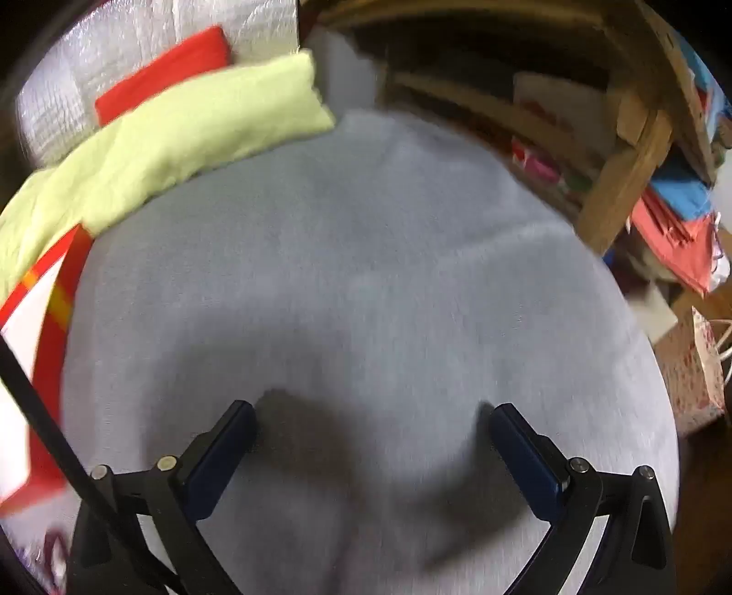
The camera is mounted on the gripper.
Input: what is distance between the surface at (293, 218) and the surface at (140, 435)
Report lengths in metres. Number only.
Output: 0.155
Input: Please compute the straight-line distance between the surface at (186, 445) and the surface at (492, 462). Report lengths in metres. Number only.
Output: 0.126
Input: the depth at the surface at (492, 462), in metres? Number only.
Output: 0.092
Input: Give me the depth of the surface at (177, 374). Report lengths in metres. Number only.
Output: 0.112
